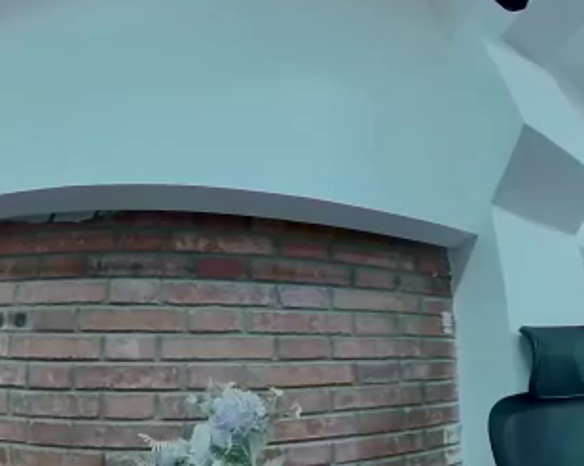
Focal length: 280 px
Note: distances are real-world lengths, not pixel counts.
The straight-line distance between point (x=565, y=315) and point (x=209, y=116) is 96.9 cm.
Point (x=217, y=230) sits 66.7 cm from the camera.
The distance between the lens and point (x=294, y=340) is 57.6 cm.
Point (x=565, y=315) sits 50.8 cm from the camera.
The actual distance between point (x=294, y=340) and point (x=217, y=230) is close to 29.8 cm.
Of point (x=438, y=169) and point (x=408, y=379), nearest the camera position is point (x=408, y=379).
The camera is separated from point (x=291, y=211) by 62.5 cm.
